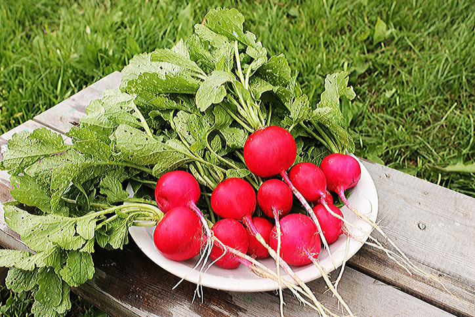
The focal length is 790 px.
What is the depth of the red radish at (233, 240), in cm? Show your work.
Edges: (228, 218), (228, 269)
True span ~ 4.3 cm
Span in the image = 269 - 218 = 51 px
Depth = focal length * true span / span in the image = 790 * 4.3 / 51 = 66.6 cm
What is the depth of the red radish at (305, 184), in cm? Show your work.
Edges: (308, 162), (308, 201)
True span ~ 3.5 cm
Span in the image = 201 - 162 = 39 px
Depth = focal length * true span / span in the image = 790 * 3.5 / 39 = 70.9 cm
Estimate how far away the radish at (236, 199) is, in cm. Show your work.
Edges: (210, 199), (256, 199)
True span ~ 4.0 cm
Span in the image = 256 - 210 = 46 px
Depth = focal length * true span / span in the image = 790 * 4.0 / 46 = 68.7 cm
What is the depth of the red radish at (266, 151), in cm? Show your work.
Edges: (243, 151), (296, 151)
True span ~ 4.7 cm
Span in the image = 296 - 243 = 53 px
Depth = focal length * true span / span in the image = 790 * 4.7 / 53 = 70.1 cm
